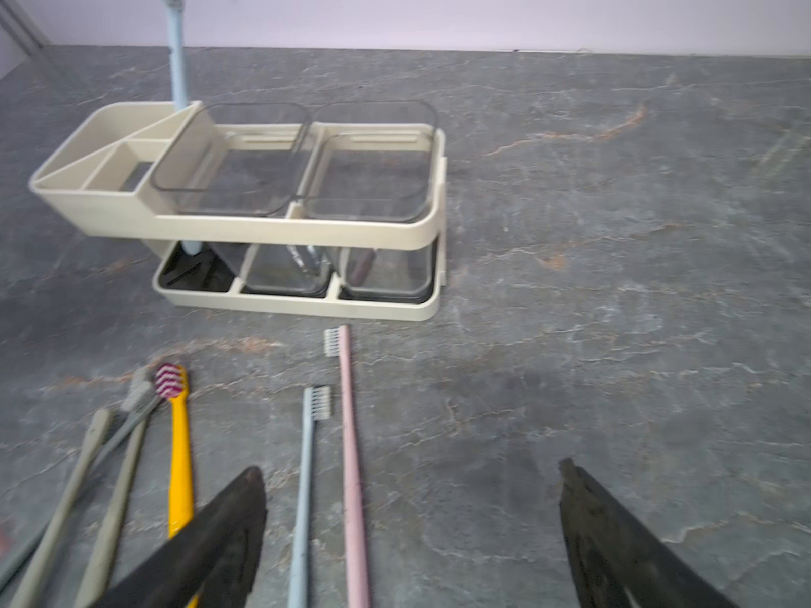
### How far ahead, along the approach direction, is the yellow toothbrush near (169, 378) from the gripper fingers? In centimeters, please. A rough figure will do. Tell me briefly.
Approx. 12 cm.

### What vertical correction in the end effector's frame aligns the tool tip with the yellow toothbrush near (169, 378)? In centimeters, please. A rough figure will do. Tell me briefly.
Move 6 cm down.

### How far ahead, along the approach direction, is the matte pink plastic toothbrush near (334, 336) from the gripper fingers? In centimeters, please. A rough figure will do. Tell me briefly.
Approx. 15 cm.

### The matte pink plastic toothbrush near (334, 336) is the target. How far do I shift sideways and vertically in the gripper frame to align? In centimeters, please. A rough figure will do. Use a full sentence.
The gripper should go 6 cm to the left and 5 cm down.

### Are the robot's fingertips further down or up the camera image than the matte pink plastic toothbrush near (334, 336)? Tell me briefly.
In the camera image, the robot's fingertips appear further down.

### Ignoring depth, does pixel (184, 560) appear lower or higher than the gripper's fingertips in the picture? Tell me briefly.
Pixel (184, 560) is lower in the picture.

